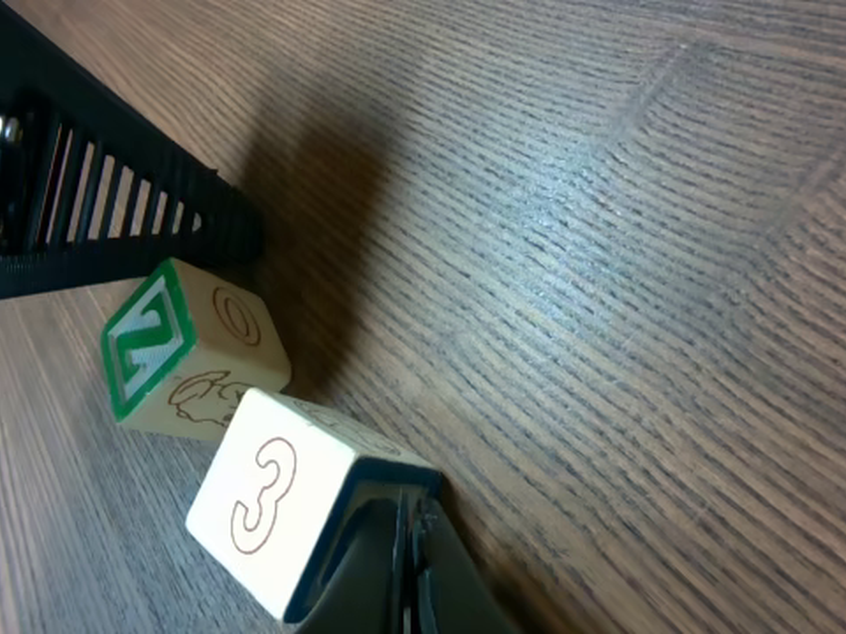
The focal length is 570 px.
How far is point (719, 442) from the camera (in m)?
0.09
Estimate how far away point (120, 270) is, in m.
0.14
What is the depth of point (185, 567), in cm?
14.1
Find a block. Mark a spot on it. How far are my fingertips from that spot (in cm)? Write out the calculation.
Where the fingertips would meet: pixel (407, 525), depth ≈ 9.5 cm
Block: pixel (192, 351), depth ≈ 11.9 cm
Ahead = object depth - fingertip depth = 11.9 - 9.5 = 2.4 cm
Right of the fingertips ≈ -4.5 cm
Down from the fingertips ≈ -2.7 cm
Straight-line distance = √(ahead² + right² + down²) = √(2.4² + (-4.5)² + (-2.7)²) = 5.8 cm
